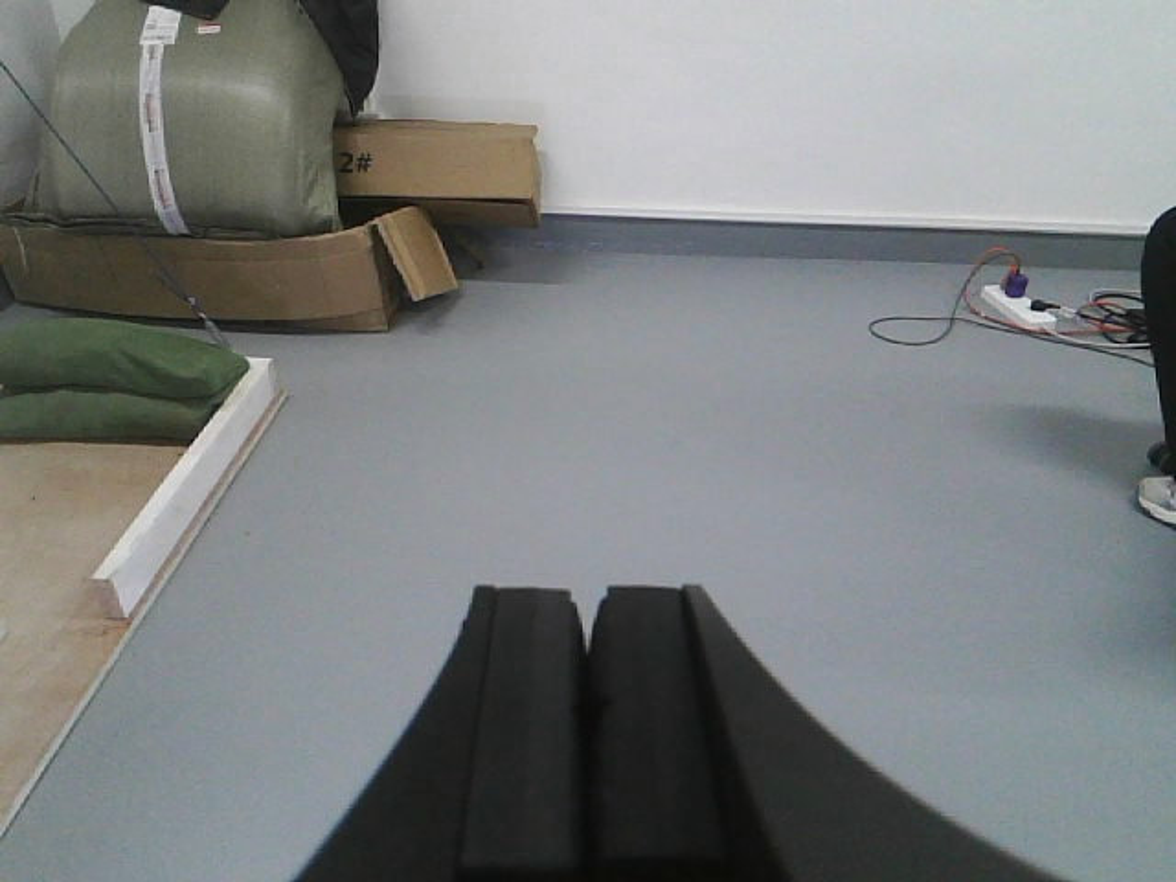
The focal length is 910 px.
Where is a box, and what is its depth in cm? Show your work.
Location: (471, 173)
Edges: (436, 221), (438, 122)
Size in pixels = √((438 - 436)² + (221 - 122)²) = 99 px
Actual size ≈ 25.5 cm
Distance = focal length · actual size / size in pixels = 910 · 25.5 / 99 = 234.4 cm
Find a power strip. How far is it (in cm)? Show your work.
Location: (1015, 311)
Edges: (982, 293), (1055, 327)
Size in pixels = √((1055 - 982)² + (327 - 293)²) = 81 px
Actual size ≈ 20.1 cm
Distance = focal length · actual size / size in pixels = 910 · 20.1 / 81 = 225.8 cm
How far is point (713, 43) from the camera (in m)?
2.306
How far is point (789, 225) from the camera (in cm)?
255.2
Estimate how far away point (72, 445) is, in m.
1.712
